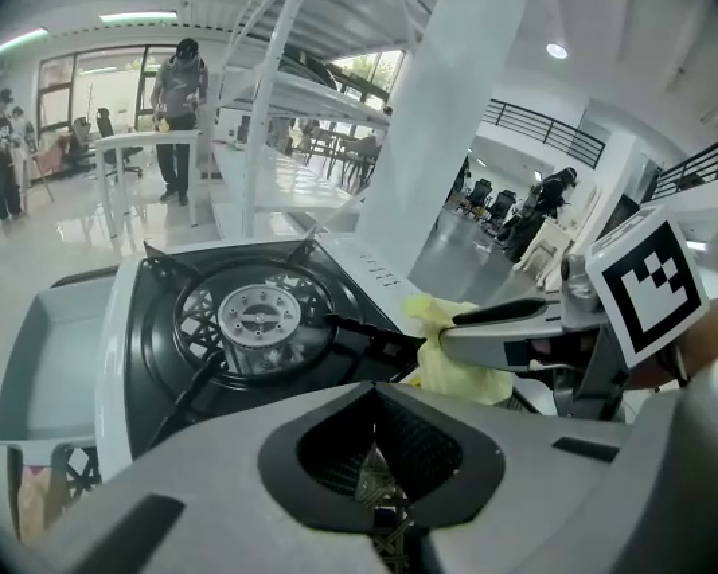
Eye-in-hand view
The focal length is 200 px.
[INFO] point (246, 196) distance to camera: 539 millimeters.
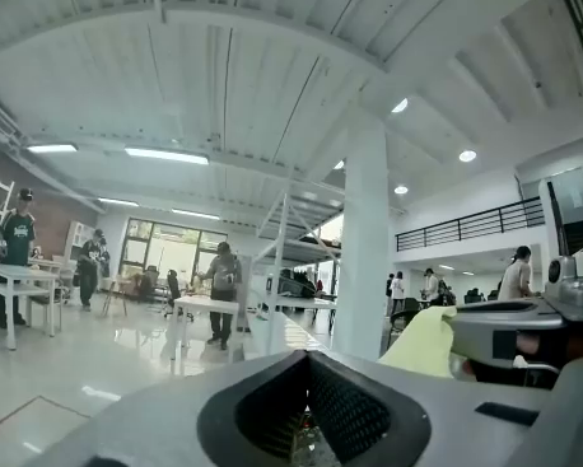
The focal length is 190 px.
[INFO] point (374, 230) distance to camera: 1229 millimeters.
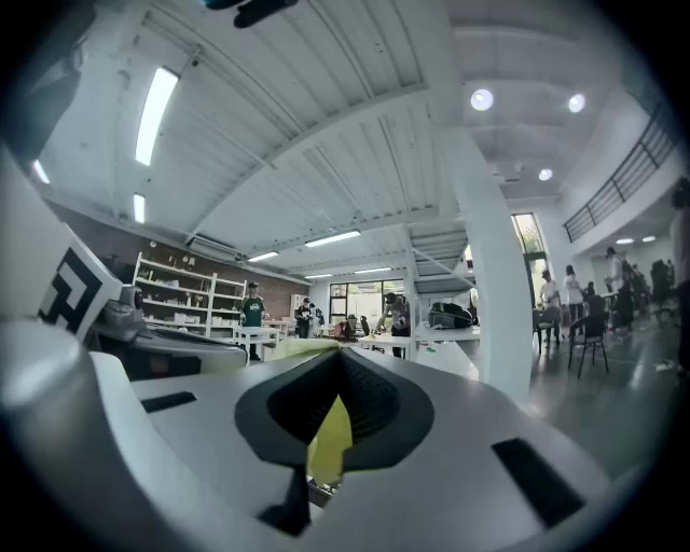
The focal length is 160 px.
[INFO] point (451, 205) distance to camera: 2177 millimeters.
